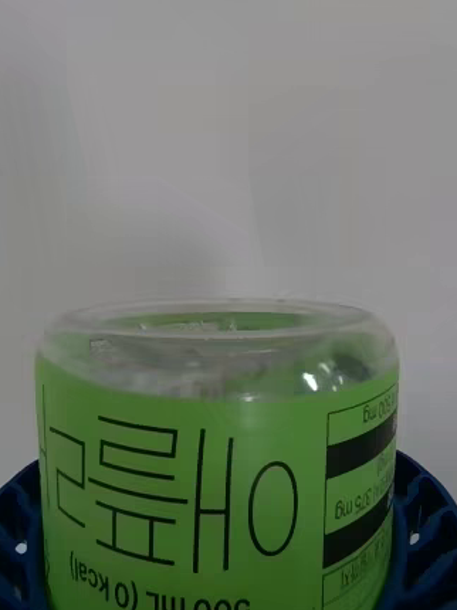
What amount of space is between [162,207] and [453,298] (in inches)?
4.31

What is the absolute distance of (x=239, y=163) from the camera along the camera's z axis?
0.202 meters

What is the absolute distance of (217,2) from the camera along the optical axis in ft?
0.663

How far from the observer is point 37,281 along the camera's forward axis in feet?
0.672

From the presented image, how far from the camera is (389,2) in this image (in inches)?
7.85

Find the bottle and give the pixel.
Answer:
(219,480)

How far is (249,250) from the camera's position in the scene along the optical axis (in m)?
0.203

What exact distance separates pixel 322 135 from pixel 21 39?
119mm

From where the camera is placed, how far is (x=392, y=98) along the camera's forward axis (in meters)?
0.199

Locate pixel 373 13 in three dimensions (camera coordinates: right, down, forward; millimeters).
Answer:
(54, -108, 200)

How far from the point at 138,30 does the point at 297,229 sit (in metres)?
0.096

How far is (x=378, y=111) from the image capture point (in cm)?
20.0

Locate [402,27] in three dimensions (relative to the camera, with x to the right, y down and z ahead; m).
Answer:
(0.064, -0.102, 0.199)

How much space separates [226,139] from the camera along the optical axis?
0.202 m
